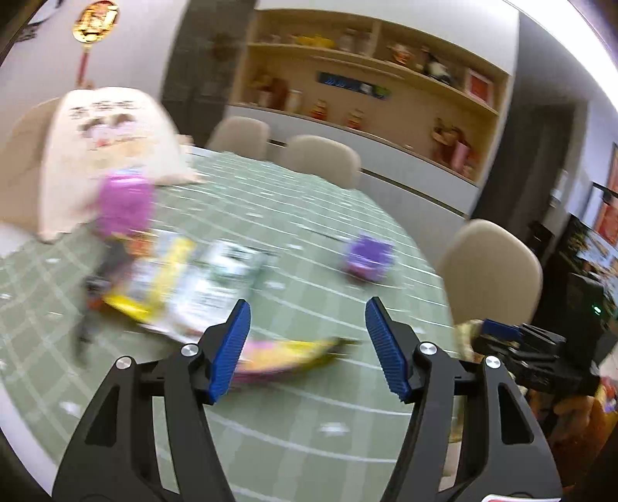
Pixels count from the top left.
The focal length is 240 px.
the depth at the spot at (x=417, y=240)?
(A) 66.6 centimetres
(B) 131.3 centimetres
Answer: B
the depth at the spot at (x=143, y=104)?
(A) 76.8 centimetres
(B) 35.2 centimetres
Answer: B
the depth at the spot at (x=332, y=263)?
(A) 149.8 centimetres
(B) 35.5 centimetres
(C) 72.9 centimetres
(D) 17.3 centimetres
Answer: B
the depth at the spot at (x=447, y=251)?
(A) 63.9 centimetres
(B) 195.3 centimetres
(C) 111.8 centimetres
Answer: A
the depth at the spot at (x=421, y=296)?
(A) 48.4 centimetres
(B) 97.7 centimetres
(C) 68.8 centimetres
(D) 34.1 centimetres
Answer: D
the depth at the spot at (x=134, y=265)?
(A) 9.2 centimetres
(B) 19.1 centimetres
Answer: B
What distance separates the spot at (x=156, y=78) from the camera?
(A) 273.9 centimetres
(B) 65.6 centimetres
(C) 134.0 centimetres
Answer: C
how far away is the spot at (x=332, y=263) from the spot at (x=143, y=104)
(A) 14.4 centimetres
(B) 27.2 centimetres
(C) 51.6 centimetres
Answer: C
